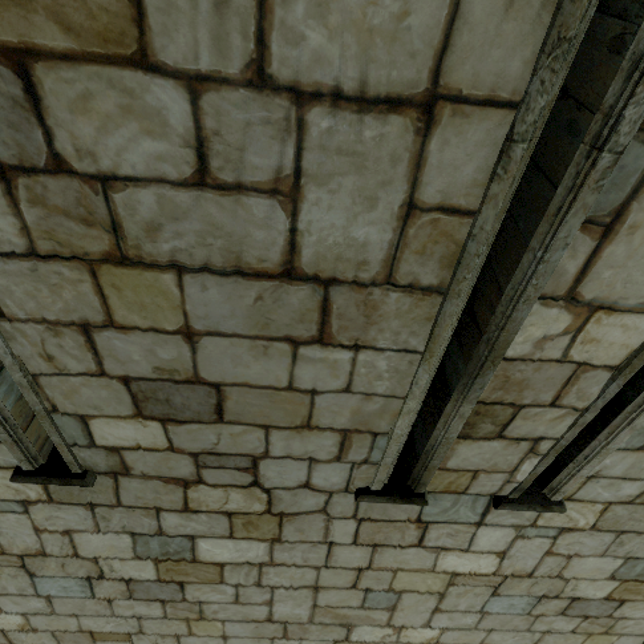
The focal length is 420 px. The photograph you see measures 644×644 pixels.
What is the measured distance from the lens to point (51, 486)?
294 cm

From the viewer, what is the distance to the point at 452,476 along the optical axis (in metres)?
2.79

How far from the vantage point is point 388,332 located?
1859mm

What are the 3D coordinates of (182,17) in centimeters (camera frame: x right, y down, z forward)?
(-36, -78, 105)

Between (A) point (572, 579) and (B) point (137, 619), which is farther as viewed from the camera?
(B) point (137, 619)

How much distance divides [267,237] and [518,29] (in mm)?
956

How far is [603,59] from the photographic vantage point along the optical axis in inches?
47.4

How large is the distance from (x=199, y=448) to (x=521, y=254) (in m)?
2.05

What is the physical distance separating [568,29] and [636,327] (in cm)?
131

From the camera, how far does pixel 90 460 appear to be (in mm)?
2725

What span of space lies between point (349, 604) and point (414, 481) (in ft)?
6.09

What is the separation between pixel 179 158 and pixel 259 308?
0.67 metres

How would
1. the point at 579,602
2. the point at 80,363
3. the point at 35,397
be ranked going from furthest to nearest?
the point at 579,602, the point at 35,397, the point at 80,363

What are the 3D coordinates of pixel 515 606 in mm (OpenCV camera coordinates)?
(1761, 2562, 3962)

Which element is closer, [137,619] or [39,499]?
[39,499]

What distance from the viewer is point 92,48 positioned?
3.63 feet

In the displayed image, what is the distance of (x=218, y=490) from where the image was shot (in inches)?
117

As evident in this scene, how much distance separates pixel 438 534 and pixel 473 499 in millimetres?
464

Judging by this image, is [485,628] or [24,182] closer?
[24,182]

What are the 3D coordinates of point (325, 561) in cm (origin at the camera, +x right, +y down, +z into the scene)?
(4, 191, 352)

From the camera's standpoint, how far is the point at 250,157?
1.31 m

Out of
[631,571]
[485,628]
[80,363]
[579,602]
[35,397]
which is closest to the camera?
[80,363]

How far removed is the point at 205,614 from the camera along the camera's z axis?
4044 mm
